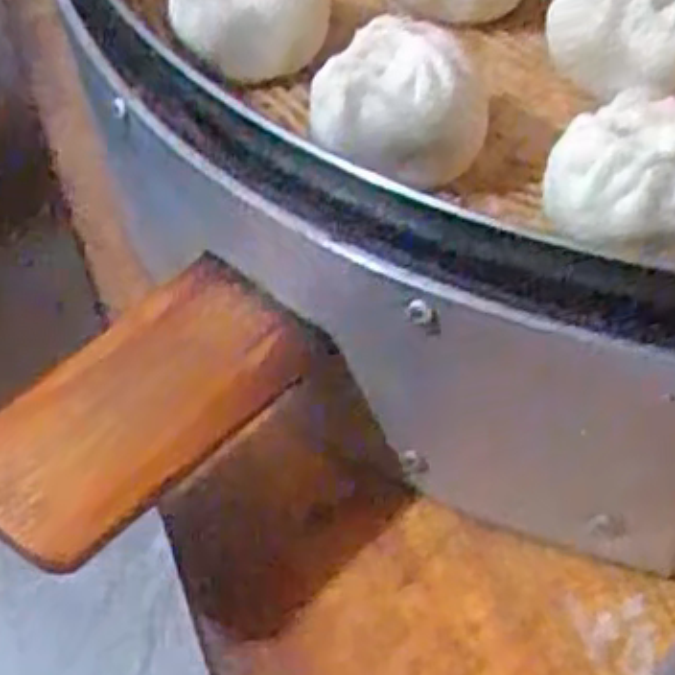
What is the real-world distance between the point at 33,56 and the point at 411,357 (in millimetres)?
269

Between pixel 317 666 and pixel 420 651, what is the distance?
2.6 centimetres

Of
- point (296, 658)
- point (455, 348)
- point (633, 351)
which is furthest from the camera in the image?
point (296, 658)

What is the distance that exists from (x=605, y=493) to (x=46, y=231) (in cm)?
25.3

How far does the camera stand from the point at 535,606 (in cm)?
30.6

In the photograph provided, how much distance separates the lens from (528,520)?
310 mm

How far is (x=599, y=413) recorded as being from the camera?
10.45 inches

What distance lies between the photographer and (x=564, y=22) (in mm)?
307

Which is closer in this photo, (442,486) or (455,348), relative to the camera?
(455,348)

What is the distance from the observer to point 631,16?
0.295m

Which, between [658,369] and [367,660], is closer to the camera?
[658,369]

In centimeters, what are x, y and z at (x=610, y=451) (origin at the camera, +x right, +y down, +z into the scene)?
(6.1, 2.6, 27.3)

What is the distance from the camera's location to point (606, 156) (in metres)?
0.259

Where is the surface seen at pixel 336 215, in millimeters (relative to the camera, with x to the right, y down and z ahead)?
(0, -27, 269)

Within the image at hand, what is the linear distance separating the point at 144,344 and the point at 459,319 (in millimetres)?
78

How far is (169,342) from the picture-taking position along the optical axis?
0.288 metres

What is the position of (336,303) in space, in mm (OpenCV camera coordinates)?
(0, -8, 278)

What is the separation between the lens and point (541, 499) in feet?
0.986

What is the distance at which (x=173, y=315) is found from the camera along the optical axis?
0.293 metres

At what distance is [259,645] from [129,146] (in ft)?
0.436

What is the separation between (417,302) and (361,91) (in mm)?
55

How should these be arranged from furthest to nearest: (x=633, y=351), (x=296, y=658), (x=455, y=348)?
(x=296, y=658), (x=455, y=348), (x=633, y=351)
